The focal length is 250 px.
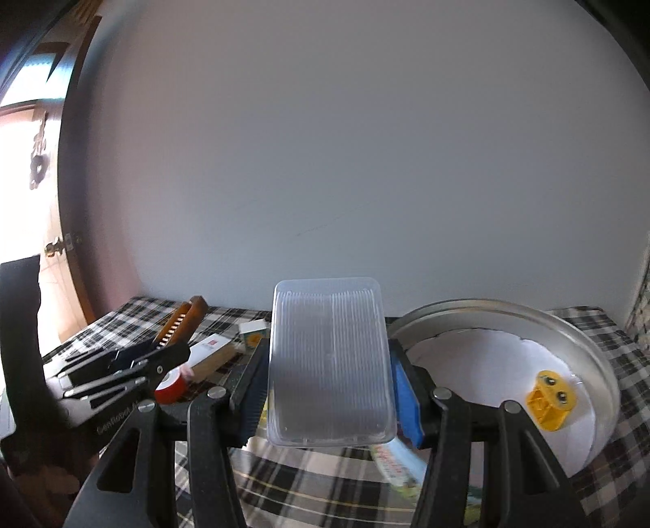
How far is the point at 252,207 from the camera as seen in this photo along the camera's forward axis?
1.274 ft

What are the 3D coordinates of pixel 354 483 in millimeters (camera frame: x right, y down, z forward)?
(21, 156, 144)

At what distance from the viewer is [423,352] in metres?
0.279

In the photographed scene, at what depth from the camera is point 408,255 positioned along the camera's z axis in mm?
353

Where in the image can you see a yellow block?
[550, 406]

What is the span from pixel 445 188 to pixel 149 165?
590 millimetres

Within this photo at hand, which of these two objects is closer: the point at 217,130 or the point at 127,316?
the point at 217,130

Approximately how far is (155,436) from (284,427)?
5.1 cm

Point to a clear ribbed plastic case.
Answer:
(330, 367)

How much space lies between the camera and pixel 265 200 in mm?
379

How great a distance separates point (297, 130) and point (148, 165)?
374 millimetres

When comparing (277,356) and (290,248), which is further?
(290,248)

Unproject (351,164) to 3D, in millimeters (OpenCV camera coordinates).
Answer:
(34, -164, 328)

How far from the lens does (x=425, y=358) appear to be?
26.9 centimetres

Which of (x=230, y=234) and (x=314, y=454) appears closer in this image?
(x=314, y=454)

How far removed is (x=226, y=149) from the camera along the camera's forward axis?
0.362m

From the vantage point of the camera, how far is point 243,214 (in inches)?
15.60

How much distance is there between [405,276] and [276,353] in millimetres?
302

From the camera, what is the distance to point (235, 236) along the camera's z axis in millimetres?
414
